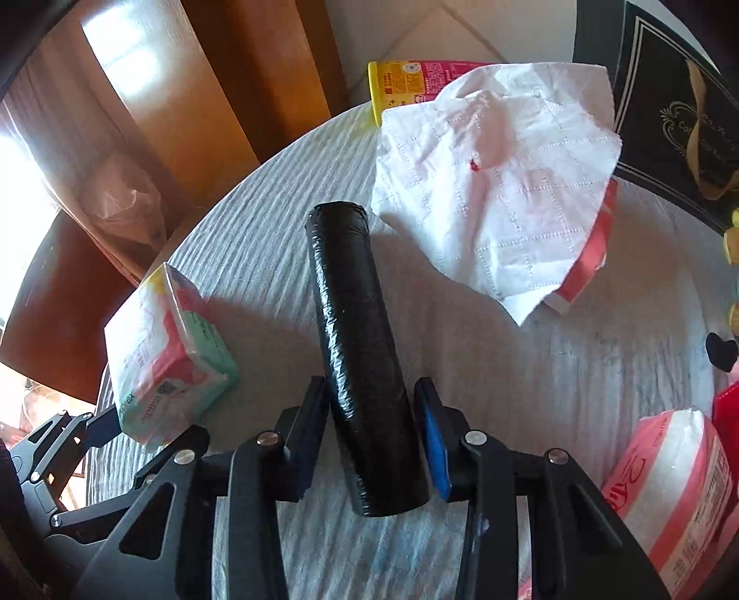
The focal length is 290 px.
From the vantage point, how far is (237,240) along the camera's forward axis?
0.195 meters

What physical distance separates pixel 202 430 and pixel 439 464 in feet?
0.404

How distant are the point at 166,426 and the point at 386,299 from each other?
5.60 inches

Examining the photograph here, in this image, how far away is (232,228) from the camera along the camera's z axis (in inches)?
8.00

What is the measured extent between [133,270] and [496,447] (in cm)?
111.3

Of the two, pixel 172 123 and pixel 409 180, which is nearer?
pixel 409 180

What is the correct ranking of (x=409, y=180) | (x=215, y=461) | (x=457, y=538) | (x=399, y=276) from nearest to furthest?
(x=215, y=461) < (x=457, y=538) < (x=409, y=180) < (x=399, y=276)

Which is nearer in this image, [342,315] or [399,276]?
[342,315]

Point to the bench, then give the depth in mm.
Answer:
(578, 351), 119 mm

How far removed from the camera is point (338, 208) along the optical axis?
13.8cm

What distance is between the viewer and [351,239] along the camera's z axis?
0.132 meters

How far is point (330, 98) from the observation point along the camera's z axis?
0.936ft

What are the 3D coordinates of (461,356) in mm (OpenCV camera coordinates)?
(45, 21, 131)

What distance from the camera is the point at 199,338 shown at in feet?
0.399

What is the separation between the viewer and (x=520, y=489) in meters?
0.062

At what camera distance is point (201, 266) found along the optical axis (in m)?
0.192

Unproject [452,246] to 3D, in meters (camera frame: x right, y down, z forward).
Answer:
(0.038, -0.030, 0.124)

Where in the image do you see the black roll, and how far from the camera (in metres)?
(360, 351), 0.108 metres

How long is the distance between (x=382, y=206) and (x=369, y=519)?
16.0 centimetres
